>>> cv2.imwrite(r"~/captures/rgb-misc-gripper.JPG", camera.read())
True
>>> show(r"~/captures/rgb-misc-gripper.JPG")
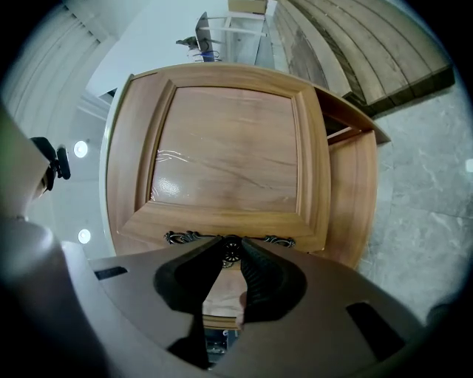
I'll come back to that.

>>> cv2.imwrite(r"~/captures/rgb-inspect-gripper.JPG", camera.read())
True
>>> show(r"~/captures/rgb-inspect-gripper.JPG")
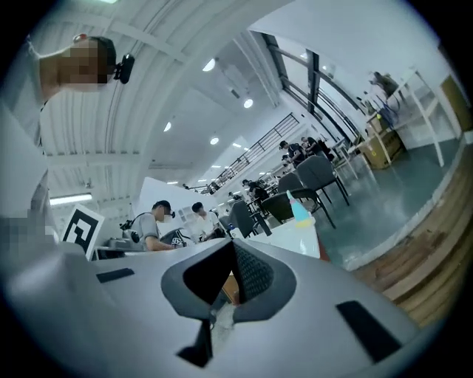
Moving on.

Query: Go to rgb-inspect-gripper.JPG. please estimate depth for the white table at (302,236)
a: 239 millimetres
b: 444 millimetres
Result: b: 444 millimetres
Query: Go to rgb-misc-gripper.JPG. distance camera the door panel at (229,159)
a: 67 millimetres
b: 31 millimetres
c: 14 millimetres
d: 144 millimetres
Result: d: 144 millimetres
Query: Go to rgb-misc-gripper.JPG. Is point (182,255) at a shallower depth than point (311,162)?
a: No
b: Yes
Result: b: Yes
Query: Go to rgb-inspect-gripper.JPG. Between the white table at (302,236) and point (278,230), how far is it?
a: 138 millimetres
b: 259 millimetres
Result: b: 259 millimetres
